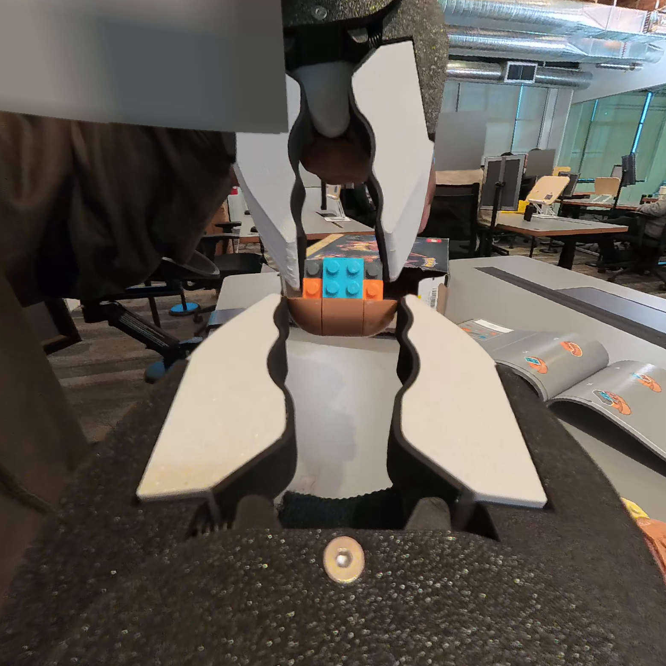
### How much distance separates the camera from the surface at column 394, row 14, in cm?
Approx. 13.0 cm.

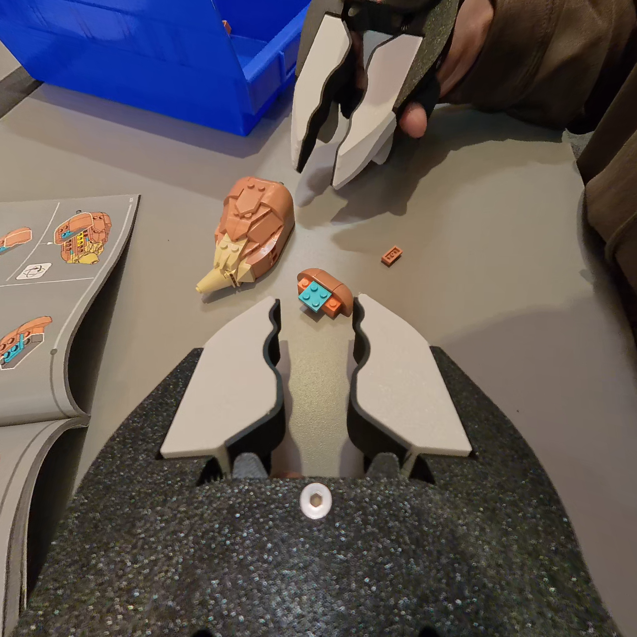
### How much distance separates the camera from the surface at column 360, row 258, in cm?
Approx. 20.5 cm.

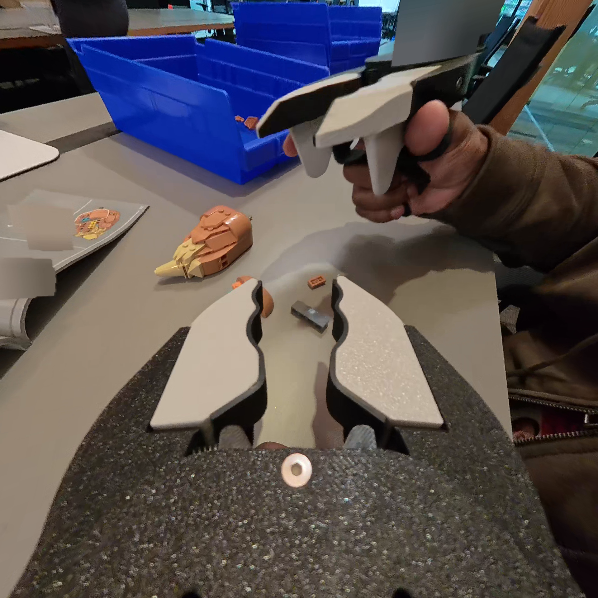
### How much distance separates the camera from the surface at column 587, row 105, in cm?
Approx. 337.7 cm.

